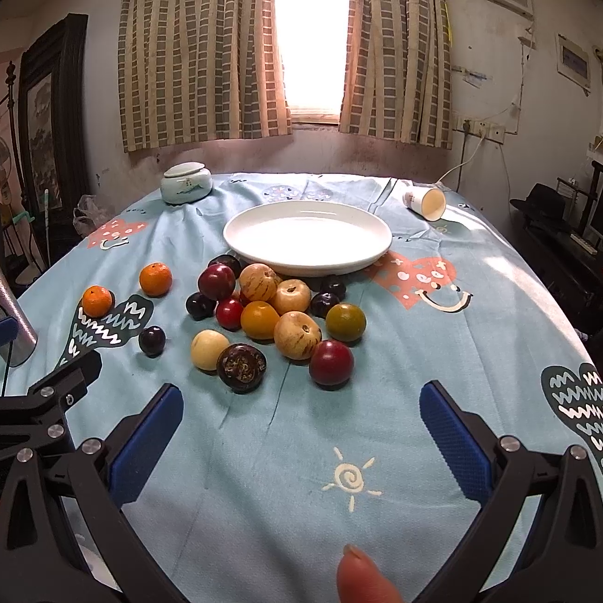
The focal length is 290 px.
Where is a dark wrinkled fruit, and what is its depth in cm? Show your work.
Position in the image: (240, 367)
Opposite edges: (222, 351), (260, 382)
Size in the image = sqrt((260 - 222)^2 + (382 - 351)^2) = 49 px
Real size ≈ 4.2 cm
Depth = focal length * real size / size in the image = 290 * 4.2 / 49 = 24.9 cm
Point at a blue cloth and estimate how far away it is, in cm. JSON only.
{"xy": [240, 514], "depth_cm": 15.2}
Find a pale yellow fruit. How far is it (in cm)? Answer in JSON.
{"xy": [207, 346], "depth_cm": 24.2}
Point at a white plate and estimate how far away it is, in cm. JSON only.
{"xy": [297, 237], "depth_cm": 45.5}
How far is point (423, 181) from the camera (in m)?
1.136
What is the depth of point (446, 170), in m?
1.075
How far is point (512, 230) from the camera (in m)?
1.152
